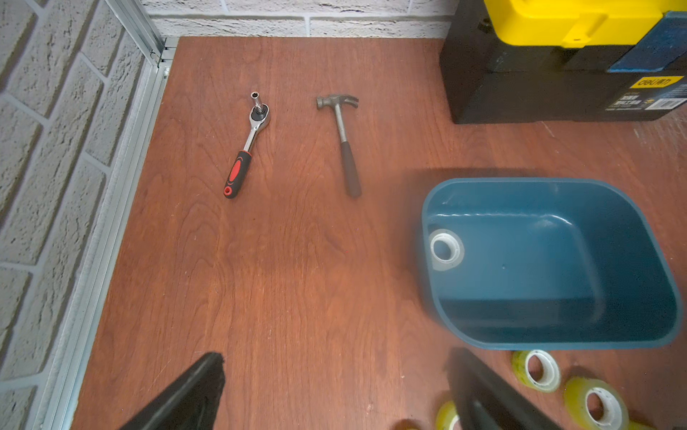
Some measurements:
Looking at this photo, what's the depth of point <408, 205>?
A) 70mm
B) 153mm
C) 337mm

C

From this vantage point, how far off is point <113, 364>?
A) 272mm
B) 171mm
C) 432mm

A

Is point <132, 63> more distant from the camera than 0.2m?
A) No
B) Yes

B

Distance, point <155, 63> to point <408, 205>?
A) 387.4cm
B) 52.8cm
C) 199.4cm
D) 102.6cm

B

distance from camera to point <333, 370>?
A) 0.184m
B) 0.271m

B

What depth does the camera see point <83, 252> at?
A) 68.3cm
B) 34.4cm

B

